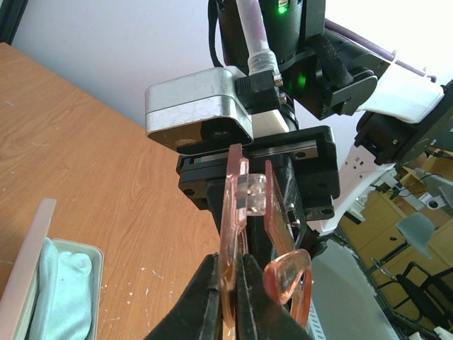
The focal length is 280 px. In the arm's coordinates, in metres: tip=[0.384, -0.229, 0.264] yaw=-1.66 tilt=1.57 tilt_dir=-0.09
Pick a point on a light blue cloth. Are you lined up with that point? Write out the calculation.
Light blue cloth: at (61, 316)
Spot straight below the gripper: below the picture
Error right in the picture ~ -0.031 m
Error up in the picture ~ 0.112 m
Picture right, in the arm's axes = (cos(yaw), sin(yaw)) = (cos(-1.66), sin(-1.66)) = (-0.089, -0.996)
Picture up, in the arm's axes = (-sin(yaw), cos(yaw)) = (0.996, -0.089)
Move = error right * picture right + error up * picture up = -0.031 * (-0.089, -0.996) + 0.112 * (0.996, -0.089) = (0.114, 0.021) m
New position = tip + move = (0.384, -0.229) + (0.114, 0.021) = (0.498, -0.208) m
Length of the move = sqrt(0.114**2 + 0.021**2) = 0.116 m
Lined up (within 0.02 m)? 0.116 >= 0.02, so no
